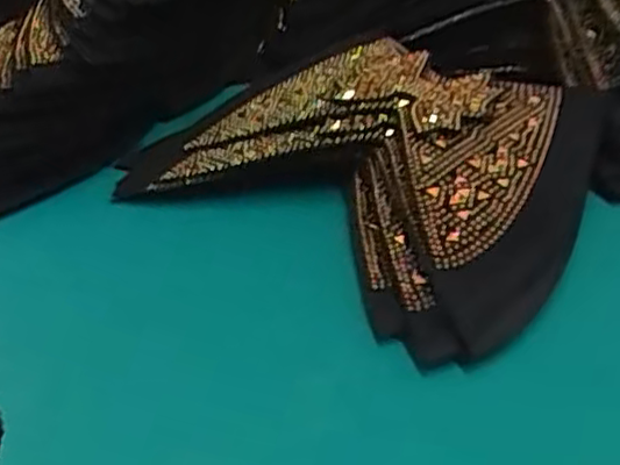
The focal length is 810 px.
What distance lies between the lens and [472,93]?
1.286 ft

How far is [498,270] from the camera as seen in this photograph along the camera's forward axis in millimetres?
318

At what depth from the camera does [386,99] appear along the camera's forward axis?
403mm

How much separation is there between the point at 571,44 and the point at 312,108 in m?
0.145

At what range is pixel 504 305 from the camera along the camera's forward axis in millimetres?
305

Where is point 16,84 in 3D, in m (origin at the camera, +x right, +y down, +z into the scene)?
(-0.145, -0.073, 0.404)

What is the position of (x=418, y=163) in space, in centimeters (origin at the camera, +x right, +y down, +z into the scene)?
(4.9, -3.1, 36.4)

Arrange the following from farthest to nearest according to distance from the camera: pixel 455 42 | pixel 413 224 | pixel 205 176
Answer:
1. pixel 455 42
2. pixel 205 176
3. pixel 413 224

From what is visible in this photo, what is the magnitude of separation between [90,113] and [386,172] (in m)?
0.157

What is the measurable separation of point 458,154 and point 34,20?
0.809ft

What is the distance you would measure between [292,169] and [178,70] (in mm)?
79

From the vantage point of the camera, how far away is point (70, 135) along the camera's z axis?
1.369ft

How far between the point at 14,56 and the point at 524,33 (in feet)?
0.987

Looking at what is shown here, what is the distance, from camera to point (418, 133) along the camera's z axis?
1.231 feet

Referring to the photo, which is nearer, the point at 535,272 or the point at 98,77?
the point at 535,272

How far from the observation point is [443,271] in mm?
322

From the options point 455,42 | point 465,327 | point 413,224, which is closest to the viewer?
point 465,327

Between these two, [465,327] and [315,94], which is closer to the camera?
[465,327]

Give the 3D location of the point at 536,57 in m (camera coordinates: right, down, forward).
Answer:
(0.147, -0.113, 0.525)

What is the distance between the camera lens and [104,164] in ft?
1.429

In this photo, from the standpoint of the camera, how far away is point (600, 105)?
0.397 metres

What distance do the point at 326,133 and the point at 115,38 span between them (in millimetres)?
115
